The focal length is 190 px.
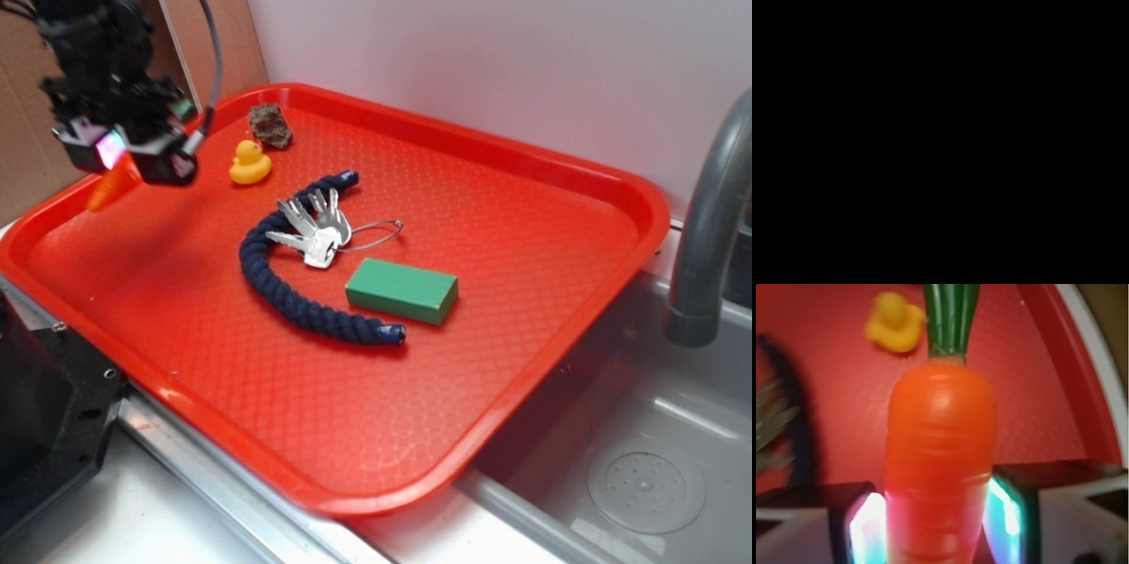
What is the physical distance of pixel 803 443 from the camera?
0.12 metres

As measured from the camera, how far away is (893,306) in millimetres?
99

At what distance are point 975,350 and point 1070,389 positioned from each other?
0.233ft

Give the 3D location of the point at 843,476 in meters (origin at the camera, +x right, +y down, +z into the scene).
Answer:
(-0.058, 0.032, 0.121)

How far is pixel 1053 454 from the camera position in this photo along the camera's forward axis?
0.13m

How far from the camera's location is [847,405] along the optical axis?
0.12 m

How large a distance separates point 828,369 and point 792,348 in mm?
30

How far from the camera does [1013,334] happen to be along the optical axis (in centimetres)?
13.2

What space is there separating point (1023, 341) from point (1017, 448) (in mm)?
75

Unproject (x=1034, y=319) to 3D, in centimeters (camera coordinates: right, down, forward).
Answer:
(7.2, -7.7, 13.1)

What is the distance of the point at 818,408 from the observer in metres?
0.12

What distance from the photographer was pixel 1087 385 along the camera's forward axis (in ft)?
0.38

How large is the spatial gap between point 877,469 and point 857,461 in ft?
0.04

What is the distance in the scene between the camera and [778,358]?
4.59 inches

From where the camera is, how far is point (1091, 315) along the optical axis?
0.457 ft

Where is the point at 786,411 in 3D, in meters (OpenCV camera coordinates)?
(-0.090, -0.009, 0.113)

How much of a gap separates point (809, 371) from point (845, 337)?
1.31 inches
